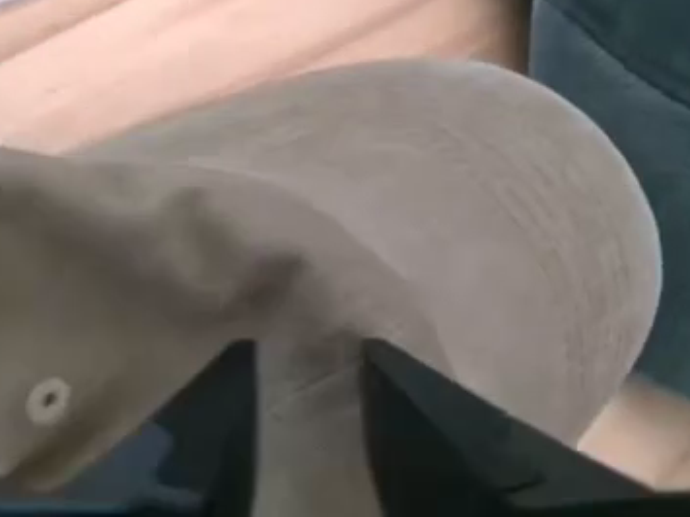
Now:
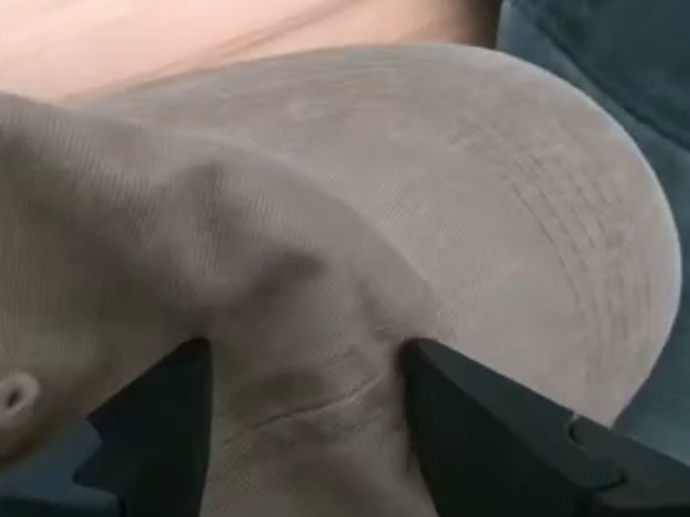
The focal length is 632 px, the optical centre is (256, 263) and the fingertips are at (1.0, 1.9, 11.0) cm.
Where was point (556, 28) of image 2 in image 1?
[585, 17]
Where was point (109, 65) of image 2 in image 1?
[194, 82]
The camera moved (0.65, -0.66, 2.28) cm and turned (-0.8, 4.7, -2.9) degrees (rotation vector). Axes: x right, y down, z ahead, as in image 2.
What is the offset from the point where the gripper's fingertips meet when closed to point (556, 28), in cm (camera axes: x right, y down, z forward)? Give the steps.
In image 1: (585, 17)
Lens distortion: small, but the shift is too small to rely on once the turn is undone
Estimated depth ≈ 17.1 cm
Right of the camera = (x − centre x) × depth / focal length = (556 − 256) × 17.1 / 632 = 8.1 cm
Down from the camera = (y − centre y) × depth / focal length = (28 − 263) × 17.1 / 632 = -6.4 cm
Offset = (right, down, depth) − fingertips = (8.1, -6.4, 17.1) − (1.0, 1.9, 11.0) = (7.1, -8.3, 6.1) cm
Between the fingers? no
